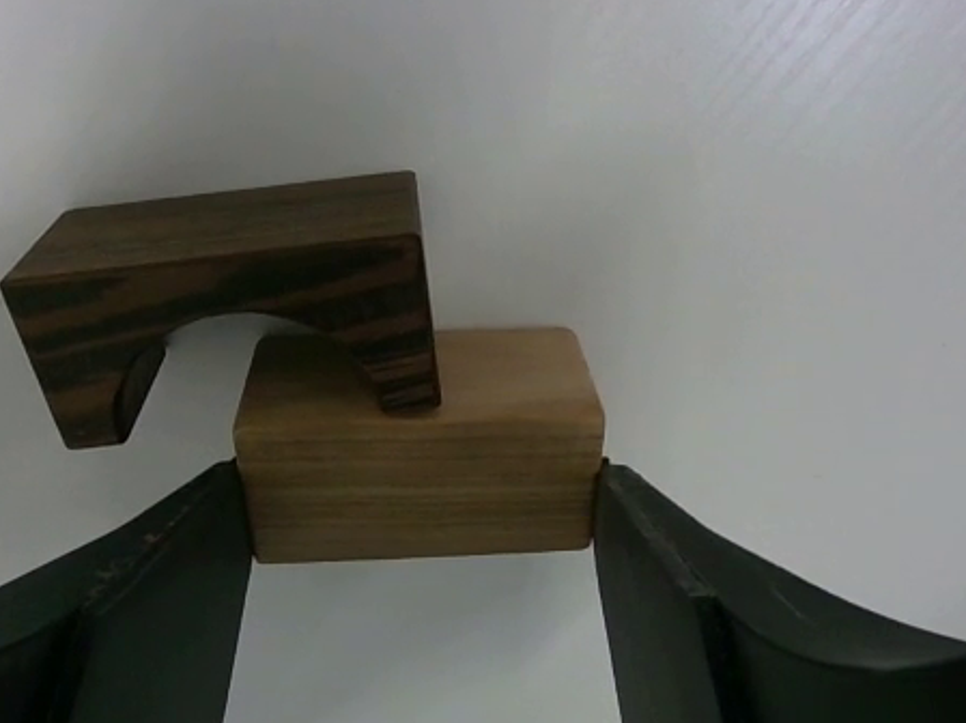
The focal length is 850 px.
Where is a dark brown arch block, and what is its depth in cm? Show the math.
Position in the image: (319, 254)
Endpoints: (19, 335), (427, 288)
Apparent size = √((427 - 19)² + (335 - 288)²) = 411 px
True size ≈ 5.9 cm
Depth = focal length · true size / apparent size = 850 · 5.9 / 411 = 12.2 cm
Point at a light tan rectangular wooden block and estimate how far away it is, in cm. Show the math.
Position in the image: (487, 474)
Endpoints: (237, 450), (601, 437)
Apparent size = √((601 - 237)² + (450 - 437)²) = 364 px
True size ≈ 5.7 cm
Depth = focal length · true size / apparent size = 850 · 5.7 / 364 = 13.3 cm
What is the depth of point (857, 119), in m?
0.141
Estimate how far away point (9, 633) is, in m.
0.076
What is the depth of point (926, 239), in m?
0.153
